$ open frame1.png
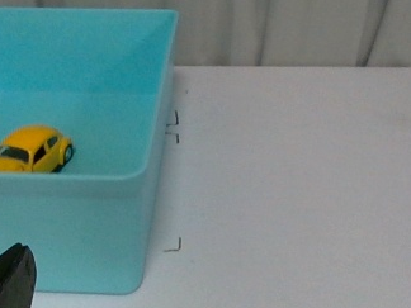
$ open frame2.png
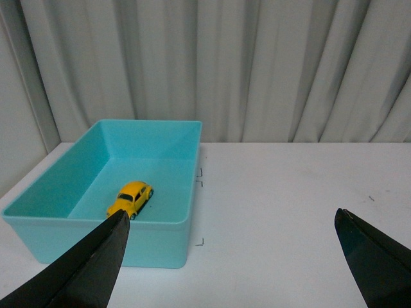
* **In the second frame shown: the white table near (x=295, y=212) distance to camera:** 0.48 meters
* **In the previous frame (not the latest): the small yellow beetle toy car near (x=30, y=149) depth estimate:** 0.40 meters
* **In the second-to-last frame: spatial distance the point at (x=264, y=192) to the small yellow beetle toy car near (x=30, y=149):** 0.20 meters
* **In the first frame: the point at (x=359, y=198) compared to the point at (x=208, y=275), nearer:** the point at (x=208, y=275)
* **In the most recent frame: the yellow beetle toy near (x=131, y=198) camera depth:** 0.42 meters
